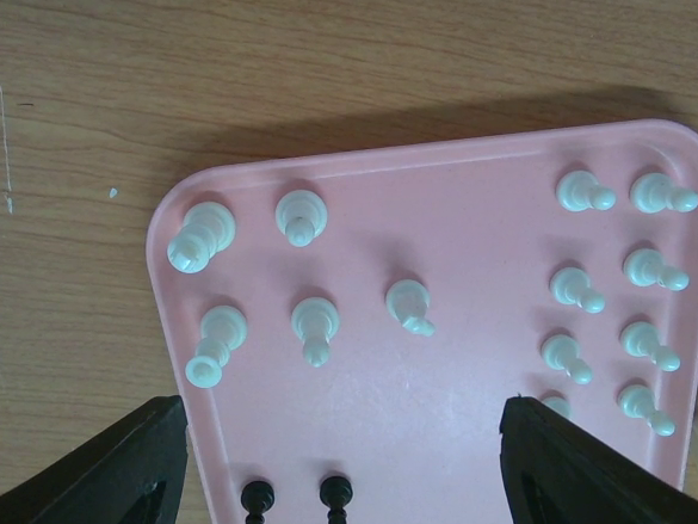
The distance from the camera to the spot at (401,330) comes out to 20.1 centimetres.
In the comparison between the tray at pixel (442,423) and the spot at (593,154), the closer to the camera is the spot at (593,154).
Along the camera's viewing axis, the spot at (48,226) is 18.0 centimetres out.
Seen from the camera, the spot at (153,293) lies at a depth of 19.1 centimetres.
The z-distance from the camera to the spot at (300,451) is 21.7 centimetres.
